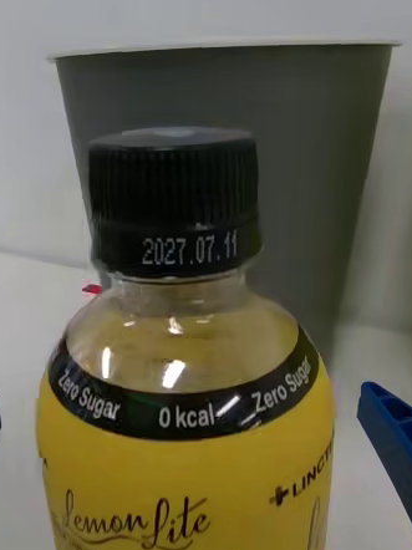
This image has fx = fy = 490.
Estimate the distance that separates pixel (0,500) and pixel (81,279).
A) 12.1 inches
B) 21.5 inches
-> A
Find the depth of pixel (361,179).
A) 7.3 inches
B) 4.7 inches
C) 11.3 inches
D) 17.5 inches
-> C
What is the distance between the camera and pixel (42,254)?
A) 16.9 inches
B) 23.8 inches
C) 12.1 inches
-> B
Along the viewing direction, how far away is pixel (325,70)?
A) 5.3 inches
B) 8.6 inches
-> B
